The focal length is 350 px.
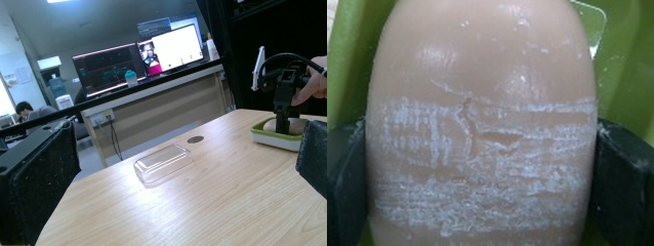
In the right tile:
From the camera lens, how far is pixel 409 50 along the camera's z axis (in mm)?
71

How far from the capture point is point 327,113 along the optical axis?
84mm

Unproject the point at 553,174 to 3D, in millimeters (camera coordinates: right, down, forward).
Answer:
(14, 11, 77)

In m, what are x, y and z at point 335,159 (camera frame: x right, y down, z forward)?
(-0.031, 0.007, 0.066)

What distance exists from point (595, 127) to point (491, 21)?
0.04m

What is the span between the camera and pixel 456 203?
0.247 ft

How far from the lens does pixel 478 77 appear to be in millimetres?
70

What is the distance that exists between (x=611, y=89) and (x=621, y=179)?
0.158ft

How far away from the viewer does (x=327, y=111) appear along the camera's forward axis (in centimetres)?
8.6

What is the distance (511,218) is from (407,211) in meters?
0.02

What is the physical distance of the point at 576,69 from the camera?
0.07 m

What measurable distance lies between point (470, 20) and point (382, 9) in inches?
1.40

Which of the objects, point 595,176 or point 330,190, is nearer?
point 330,190

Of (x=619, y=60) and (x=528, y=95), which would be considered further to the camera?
(x=619, y=60)

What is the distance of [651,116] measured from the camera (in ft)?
0.32

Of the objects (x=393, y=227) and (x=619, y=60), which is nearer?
(x=393, y=227)

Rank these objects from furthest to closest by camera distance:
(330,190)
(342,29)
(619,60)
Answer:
(619,60) > (342,29) > (330,190)

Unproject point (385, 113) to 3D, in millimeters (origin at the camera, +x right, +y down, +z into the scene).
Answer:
(-23, -2, 74)

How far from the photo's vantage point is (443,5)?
0.232 ft

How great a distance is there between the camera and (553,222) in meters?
0.08

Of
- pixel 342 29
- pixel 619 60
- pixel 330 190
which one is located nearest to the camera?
pixel 330 190

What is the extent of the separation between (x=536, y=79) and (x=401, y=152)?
32 mm
